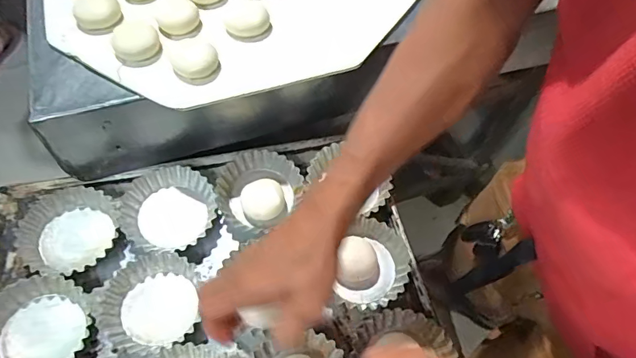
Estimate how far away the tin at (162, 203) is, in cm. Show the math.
Opposite edges: (119, 207), (217, 207)
Real span ≈ 11.2 cm
Apparent span = 217 - 119 = 98 px
Focal length ≈ 430 px
Distance = focal length × real span / apparent span = 430 × 11.2 / 98 = 49.1 cm
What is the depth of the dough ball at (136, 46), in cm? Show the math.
Opposite edges: (110, 44), (161, 44)
Real span ≈ 5.5 cm
Apparent span = 161 - 110 = 51 px
Distance = focal length × real span / apparent span = 430 × 5.5 / 51 = 46.4 cm
